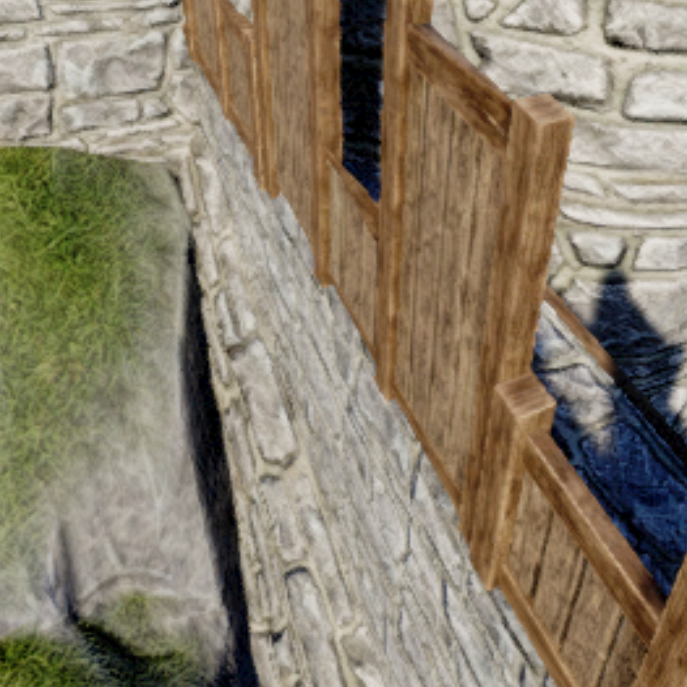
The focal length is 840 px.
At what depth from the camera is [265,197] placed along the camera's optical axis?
6.14 metres

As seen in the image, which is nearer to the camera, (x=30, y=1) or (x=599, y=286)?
(x=599, y=286)

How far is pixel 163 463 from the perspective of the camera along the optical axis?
7740mm

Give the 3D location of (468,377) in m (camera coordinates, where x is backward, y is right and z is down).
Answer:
(-3.46, 0.53, 0.12)

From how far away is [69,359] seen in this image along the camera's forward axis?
292 inches

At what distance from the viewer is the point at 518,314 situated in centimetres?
284

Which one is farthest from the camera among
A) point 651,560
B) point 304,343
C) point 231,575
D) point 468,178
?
point 231,575

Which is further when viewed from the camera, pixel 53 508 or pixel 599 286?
pixel 53 508

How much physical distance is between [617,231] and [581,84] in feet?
3.57

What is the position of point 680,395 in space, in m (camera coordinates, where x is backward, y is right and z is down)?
(-6.73, 2.79, 0.43)

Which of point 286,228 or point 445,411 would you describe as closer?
point 445,411

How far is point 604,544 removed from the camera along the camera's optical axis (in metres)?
2.75

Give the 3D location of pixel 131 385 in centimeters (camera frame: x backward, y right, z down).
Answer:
(-760, -167, 26)

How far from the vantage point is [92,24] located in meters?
6.97

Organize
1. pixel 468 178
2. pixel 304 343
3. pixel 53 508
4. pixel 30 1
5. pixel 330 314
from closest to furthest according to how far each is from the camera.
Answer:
pixel 468 178 → pixel 330 314 → pixel 304 343 → pixel 30 1 → pixel 53 508

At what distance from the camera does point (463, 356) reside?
3444 millimetres

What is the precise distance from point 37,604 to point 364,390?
351 centimetres

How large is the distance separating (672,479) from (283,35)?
3.09 meters

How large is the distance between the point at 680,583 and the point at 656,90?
3.13m

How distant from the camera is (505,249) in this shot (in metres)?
2.72

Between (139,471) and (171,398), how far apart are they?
613mm

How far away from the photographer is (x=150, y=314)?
775 cm

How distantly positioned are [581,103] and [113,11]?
4.19 m
